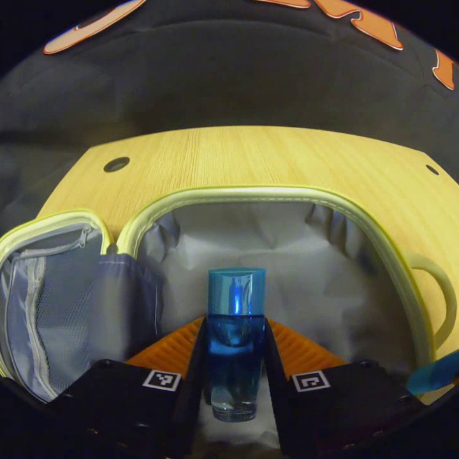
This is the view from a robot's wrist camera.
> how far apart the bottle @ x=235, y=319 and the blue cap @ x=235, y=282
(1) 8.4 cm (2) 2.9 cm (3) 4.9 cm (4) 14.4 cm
(2) 2.9 cm
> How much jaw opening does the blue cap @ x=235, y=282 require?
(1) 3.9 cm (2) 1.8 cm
(1) 3.9 cm
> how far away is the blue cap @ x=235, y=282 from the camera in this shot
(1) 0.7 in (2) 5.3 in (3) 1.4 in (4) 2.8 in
(2) 5.3 in
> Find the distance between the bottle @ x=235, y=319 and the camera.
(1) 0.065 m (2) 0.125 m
(2) 0.125 m
